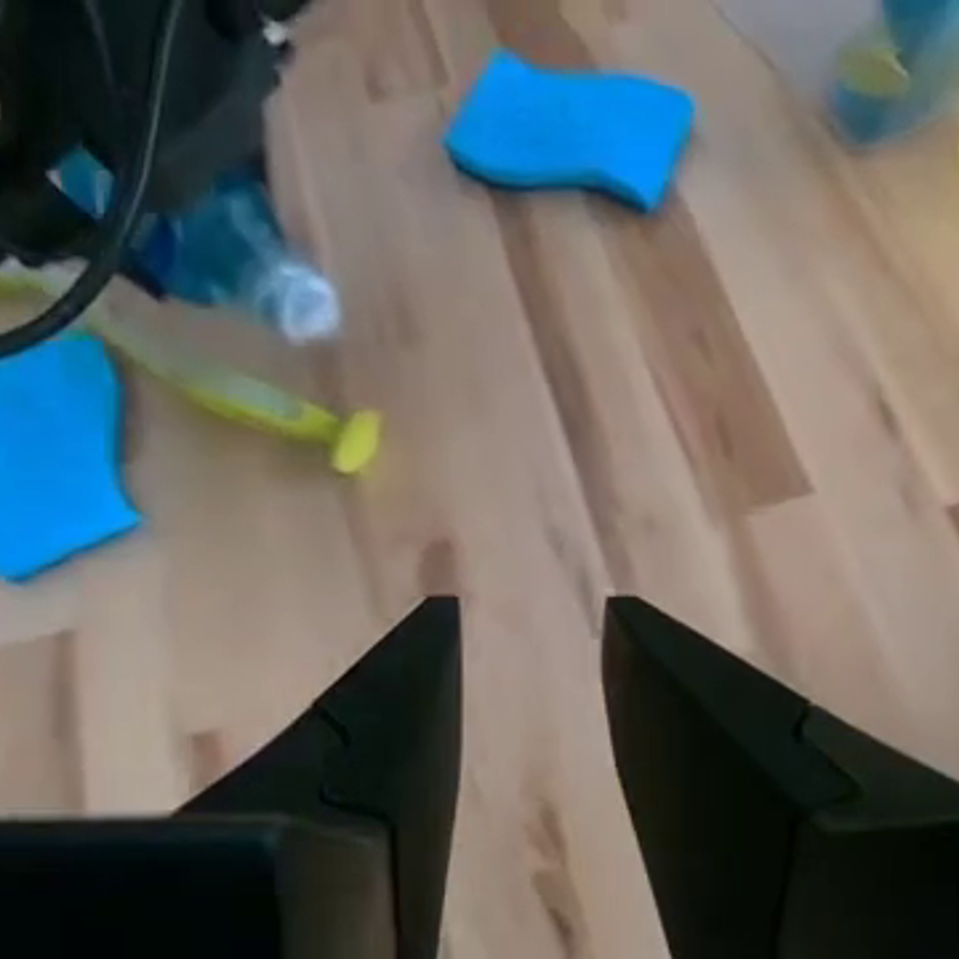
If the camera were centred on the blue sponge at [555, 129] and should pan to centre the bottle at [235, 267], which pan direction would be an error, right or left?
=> right
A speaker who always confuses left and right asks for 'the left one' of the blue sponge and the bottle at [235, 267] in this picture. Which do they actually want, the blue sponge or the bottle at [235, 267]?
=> the blue sponge
